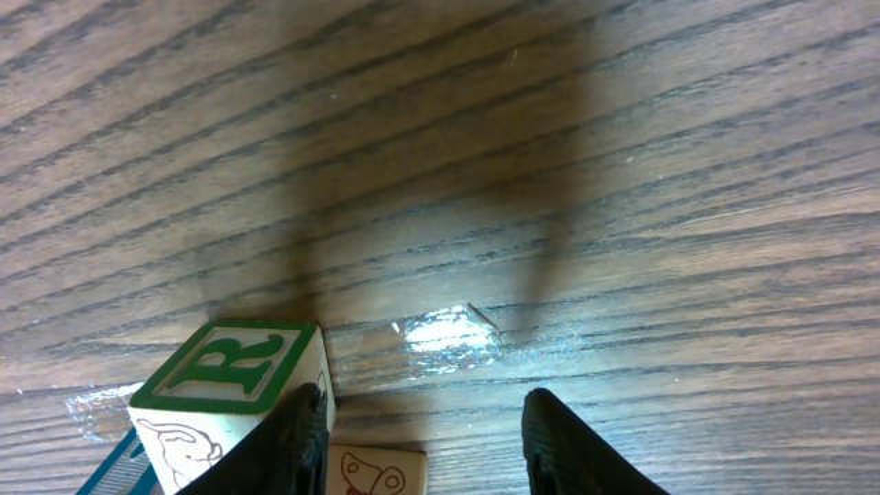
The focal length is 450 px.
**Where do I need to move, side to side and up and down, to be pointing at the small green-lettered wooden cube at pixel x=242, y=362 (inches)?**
left by 1.7, then up by 0.3

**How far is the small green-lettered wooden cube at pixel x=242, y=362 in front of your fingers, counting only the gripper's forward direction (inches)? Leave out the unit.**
0.2

